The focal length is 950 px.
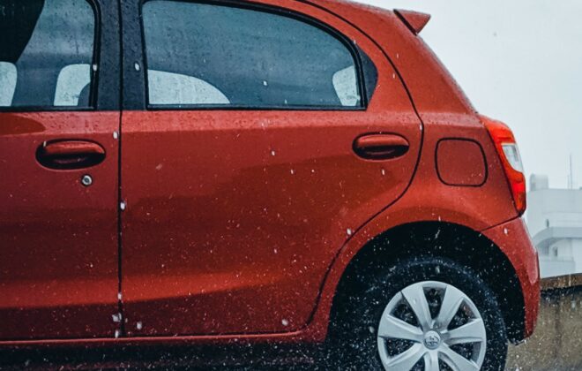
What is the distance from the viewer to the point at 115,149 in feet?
11.8

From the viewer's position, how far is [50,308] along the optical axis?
3.50 metres

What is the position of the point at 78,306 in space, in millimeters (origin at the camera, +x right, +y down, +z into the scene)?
(-778, 442, 3502)

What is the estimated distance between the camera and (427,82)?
402 centimetres

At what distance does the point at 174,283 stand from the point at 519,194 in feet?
4.79

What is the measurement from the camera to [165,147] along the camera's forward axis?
362cm

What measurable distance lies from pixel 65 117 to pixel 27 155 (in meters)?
0.20

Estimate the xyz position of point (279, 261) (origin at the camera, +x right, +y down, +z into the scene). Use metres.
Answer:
(-0.05, 0.29, 3.65)

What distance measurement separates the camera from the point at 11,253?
3.50 meters

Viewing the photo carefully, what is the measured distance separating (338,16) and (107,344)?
5.34ft

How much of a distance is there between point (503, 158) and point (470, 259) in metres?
0.43

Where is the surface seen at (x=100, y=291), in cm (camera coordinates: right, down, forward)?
(-70, 39, 352)

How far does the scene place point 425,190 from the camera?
149 inches

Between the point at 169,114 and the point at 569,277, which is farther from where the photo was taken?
the point at 569,277

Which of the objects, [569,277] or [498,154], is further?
[569,277]

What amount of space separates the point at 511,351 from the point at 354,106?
299 cm

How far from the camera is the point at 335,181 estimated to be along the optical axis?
3.71 meters

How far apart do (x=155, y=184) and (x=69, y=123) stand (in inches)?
15.8

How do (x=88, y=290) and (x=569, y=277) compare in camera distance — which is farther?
(x=569, y=277)

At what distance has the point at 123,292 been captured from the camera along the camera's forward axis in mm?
3533

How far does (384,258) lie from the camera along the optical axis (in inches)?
150
